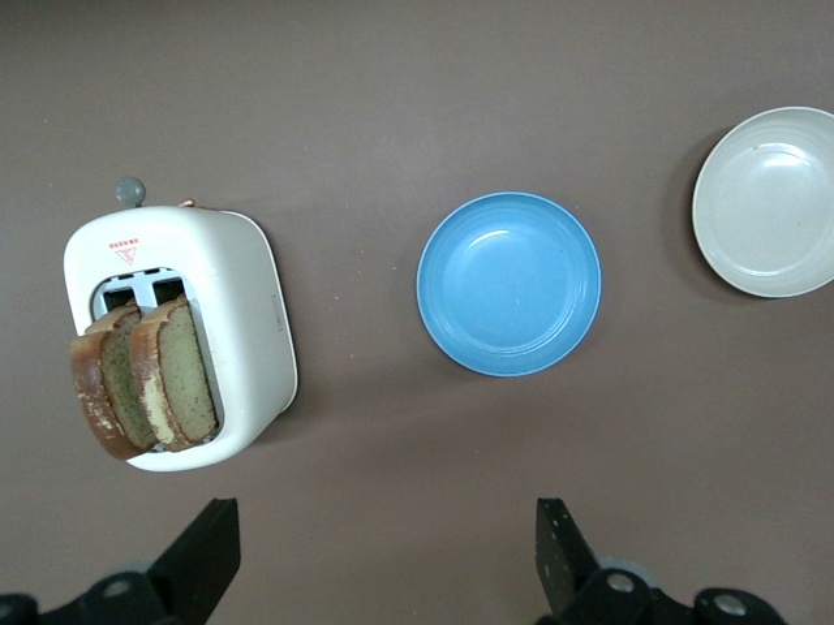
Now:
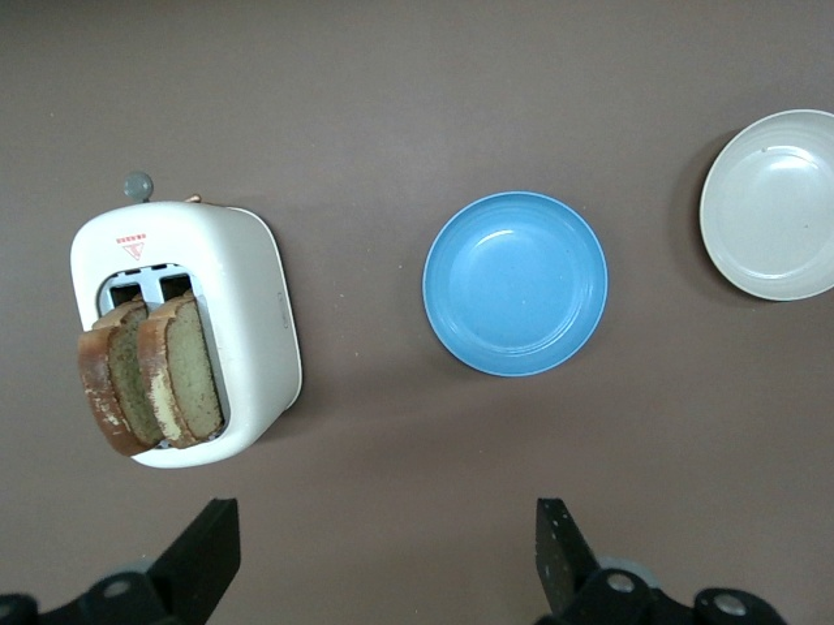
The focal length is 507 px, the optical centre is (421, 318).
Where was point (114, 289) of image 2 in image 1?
[107, 294]
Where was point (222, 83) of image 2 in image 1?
[214, 88]
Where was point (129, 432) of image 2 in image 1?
[123, 436]
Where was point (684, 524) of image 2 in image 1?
[682, 522]
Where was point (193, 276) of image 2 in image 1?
[186, 280]
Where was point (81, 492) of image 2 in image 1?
[79, 497]
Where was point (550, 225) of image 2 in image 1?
[543, 225]
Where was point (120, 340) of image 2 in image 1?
[113, 344]
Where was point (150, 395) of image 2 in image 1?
[143, 399]
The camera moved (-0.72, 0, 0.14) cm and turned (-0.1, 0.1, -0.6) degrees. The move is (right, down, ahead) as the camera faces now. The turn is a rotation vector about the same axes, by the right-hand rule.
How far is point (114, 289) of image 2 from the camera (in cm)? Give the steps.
Same point in image 1: (107, 294)
Lens distortion: small
With the camera's turn undone = (107, 294) rotated by (0.1, -0.1, 0.6) degrees = (106, 290)
Shift in x = 106 - 114 = -8 px, too small to triangulate
Estimated depth ≈ 41.3 cm
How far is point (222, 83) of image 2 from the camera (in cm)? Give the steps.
Same point in image 1: (214, 88)
Lens distortion: small
With the camera's turn undone = (214, 88) rotated by (0.1, -0.1, 0.6) degrees = (215, 85)
Shift in x = 215 - 222 = -7 px, too small to triangulate
Estimated depth ≈ 53.5 cm
